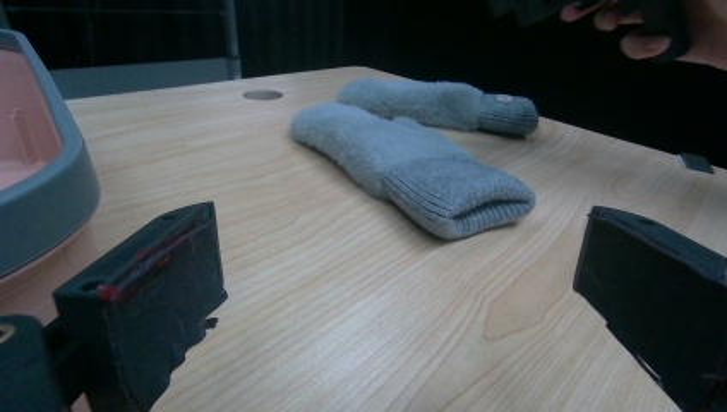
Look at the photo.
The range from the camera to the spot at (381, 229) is 24 cm.
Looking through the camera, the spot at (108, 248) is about 20 cm away.
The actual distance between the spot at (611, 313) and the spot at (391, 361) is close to 9 cm.
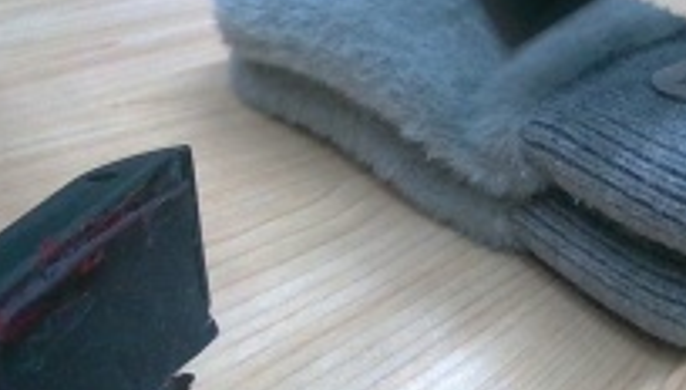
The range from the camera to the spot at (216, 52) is 33 cm.
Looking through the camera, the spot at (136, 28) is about 36 cm away.
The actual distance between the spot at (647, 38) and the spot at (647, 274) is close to 7 cm.
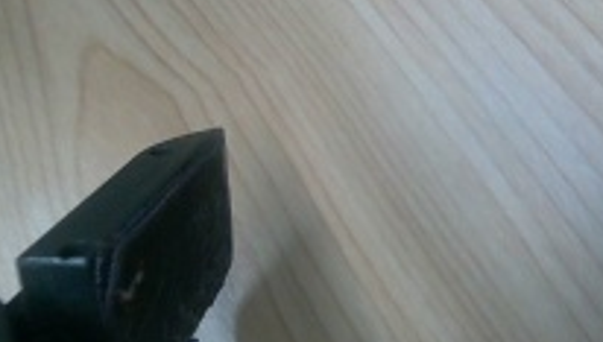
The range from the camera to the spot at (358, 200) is 12 cm.
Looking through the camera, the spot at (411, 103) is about 12 cm away.
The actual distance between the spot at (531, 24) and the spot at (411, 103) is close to 3 cm.
